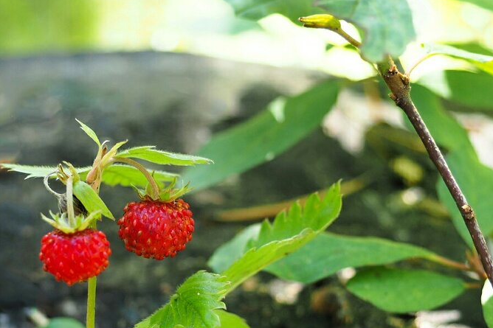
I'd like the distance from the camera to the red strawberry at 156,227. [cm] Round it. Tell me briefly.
From the lens, the red strawberry at 156,227 is about 14 centimetres away.
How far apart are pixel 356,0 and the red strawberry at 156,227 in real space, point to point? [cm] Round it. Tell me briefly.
Measured point to point, pixel 356,0 and the red strawberry at 156,227 are 5 centimetres apart.
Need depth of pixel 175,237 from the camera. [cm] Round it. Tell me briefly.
Pixel 175,237 lies at roughly 14 centimetres from the camera.
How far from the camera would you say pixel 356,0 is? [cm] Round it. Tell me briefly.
Measured from the camera, pixel 356,0 is 14 centimetres away.
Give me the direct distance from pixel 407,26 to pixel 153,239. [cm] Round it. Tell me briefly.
distance from pixel 407,26 to pixel 153,239 is roughly 5 centimetres
